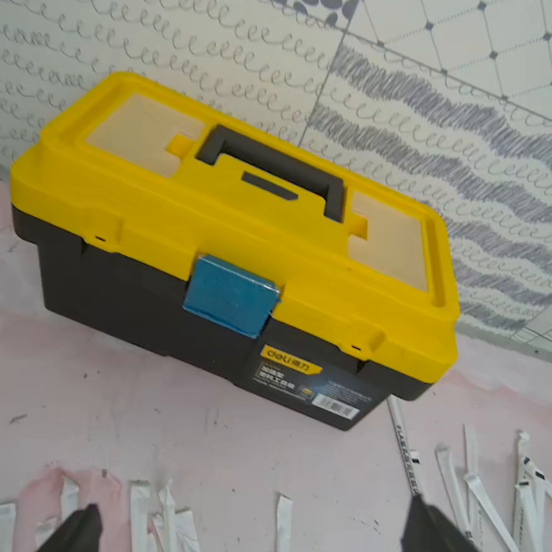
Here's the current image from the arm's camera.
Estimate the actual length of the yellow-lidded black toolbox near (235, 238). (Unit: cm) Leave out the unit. 36.3
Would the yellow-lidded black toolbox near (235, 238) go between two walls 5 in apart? no
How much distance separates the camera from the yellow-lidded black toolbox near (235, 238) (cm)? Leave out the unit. 31.6
